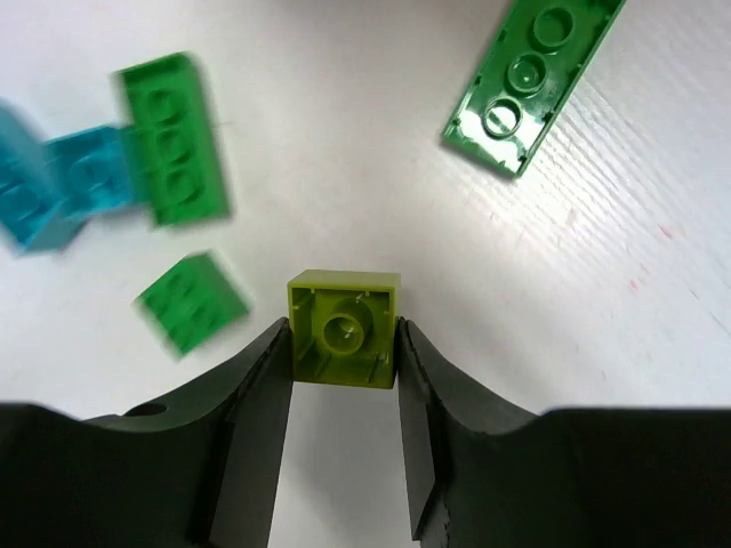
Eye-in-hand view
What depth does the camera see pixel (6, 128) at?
188 millimeters.
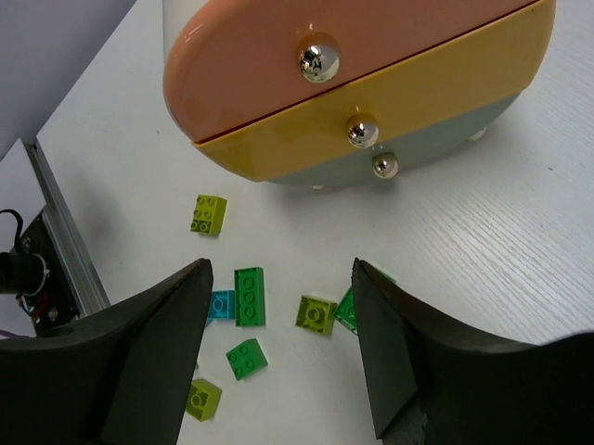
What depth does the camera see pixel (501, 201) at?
319 millimeters.
